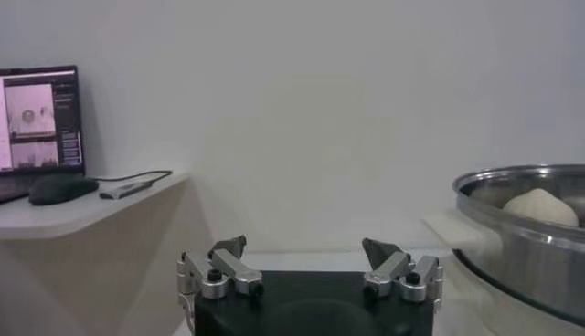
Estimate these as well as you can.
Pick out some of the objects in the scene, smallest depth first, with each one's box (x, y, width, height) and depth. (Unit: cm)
- silver steamer pot: [453, 165, 132, 161], 24.3 cm
- white steamed bun: [504, 189, 75, 38], 36.8 cm
- black computer mouse: [29, 174, 70, 31], 48.0 cm
- laptop: [0, 66, 85, 137], 67.5 cm

